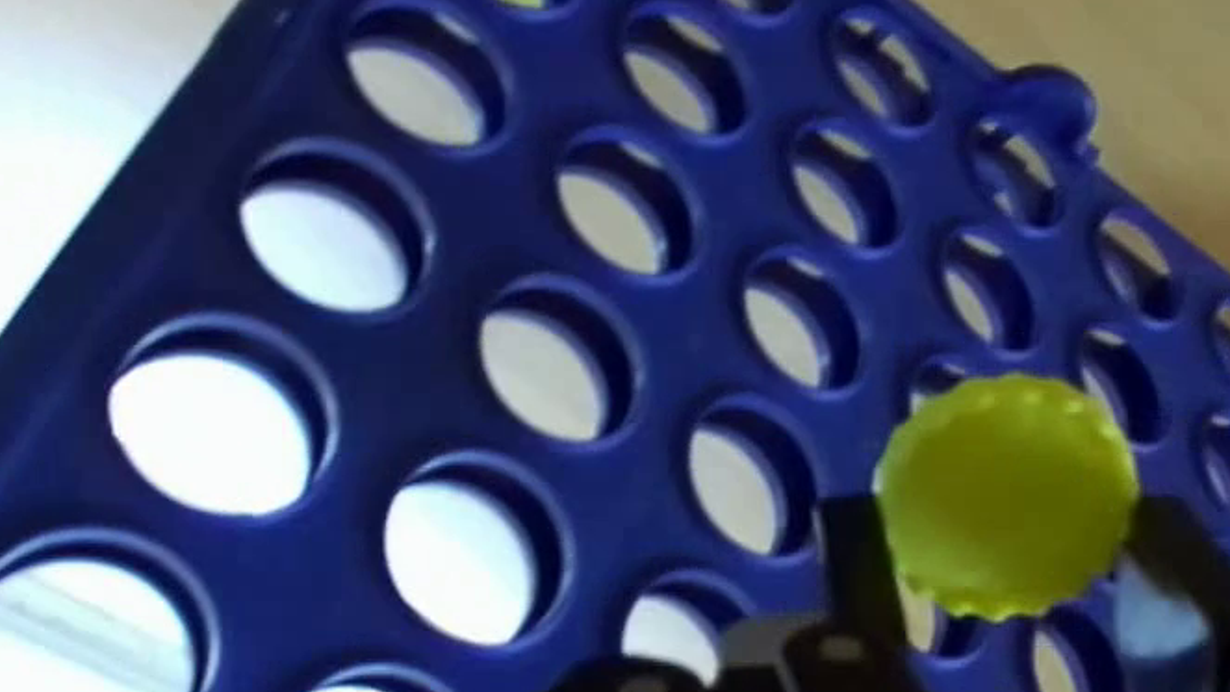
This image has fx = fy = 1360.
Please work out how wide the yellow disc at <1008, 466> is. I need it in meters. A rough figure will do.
0.03 meters
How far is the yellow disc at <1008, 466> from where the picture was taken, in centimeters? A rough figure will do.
16 centimeters
